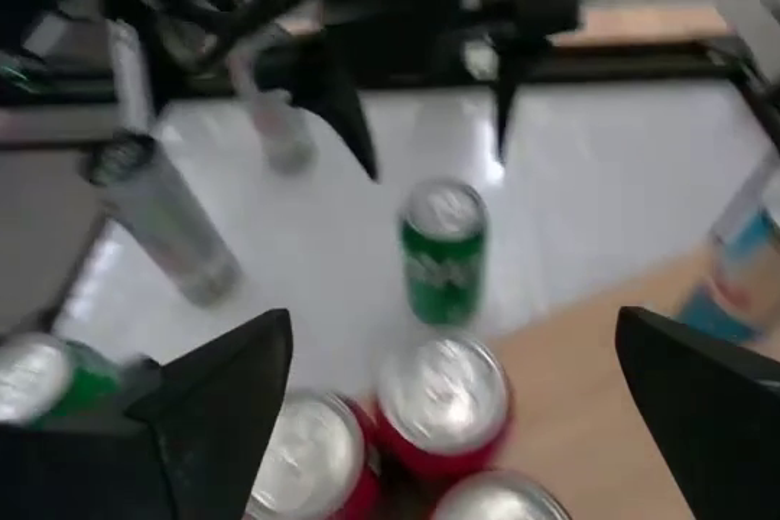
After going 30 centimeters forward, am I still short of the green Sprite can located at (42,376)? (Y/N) N
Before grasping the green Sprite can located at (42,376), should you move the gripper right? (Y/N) N
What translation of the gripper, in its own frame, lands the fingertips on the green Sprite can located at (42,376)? left 22.6 centimeters, down 10.3 centimeters, forward 13.2 centimeters
